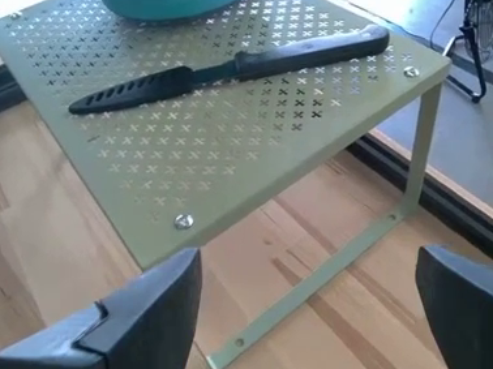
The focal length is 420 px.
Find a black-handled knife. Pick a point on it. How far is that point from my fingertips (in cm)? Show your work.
Where the fingertips would meet: pixel (317, 260), depth: about 10.9 cm
Black-handled knife: pixel (318, 51), depth: about 28.0 cm
Ahead = object depth - fingertip depth = 28.0 - 10.9 = 17.1 cm
Right of the fingertips: about 1.7 cm
Down from the fingertips: about -10.9 cm
Total distance = sqrt(ahead^2 + right^2 + down^2) = sqrt(17.1^2 + 1.7^2 + (-10.9)^2) = 20.3 cm
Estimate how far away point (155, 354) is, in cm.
7.4
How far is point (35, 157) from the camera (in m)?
0.479
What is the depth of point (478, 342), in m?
0.080
